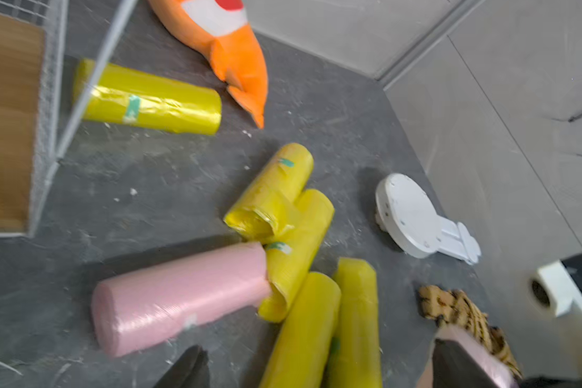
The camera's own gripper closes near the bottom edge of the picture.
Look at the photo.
> How big is the gap between the gripper tips and the pink roll at (174, 296) (millimetres)? Digits only.
199
